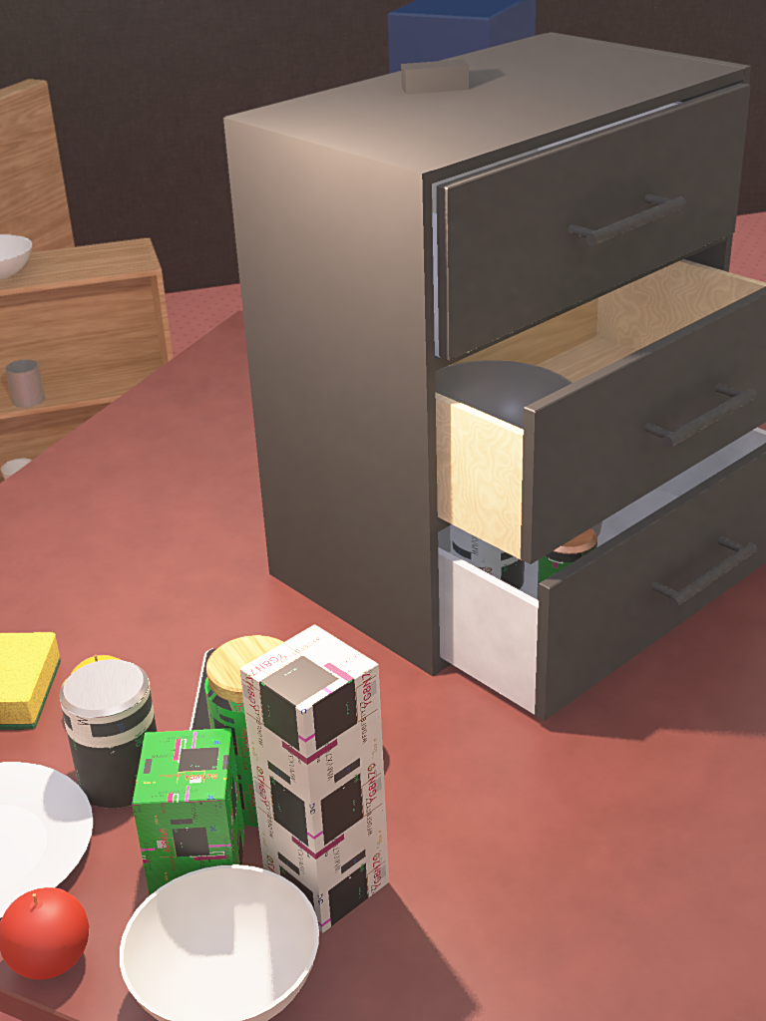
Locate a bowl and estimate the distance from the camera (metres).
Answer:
(219,946), 0.980 metres

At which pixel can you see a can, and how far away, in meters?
[107,728], 1.064 meters

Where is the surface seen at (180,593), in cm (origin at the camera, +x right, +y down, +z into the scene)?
(-21.6, 8.9, 138.6)

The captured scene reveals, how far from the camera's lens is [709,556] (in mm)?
1279

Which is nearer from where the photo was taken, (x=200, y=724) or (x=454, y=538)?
(x=200, y=724)

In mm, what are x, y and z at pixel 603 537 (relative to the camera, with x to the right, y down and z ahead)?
(242, 30, 1424)

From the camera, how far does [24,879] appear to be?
104.3cm

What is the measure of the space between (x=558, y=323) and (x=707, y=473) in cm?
23.6

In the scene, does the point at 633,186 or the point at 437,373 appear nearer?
the point at 633,186

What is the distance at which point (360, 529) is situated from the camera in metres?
1.246

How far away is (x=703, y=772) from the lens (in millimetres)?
1127

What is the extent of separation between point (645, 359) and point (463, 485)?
0.189m

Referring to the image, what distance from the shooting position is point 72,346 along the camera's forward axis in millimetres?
2729

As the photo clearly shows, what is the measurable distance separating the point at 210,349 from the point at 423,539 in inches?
33.08

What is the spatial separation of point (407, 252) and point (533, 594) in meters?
0.438

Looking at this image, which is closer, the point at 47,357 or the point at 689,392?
the point at 689,392

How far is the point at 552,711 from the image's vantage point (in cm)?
117.6

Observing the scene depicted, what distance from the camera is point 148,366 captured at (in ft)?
8.957

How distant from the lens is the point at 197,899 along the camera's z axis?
987 millimetres
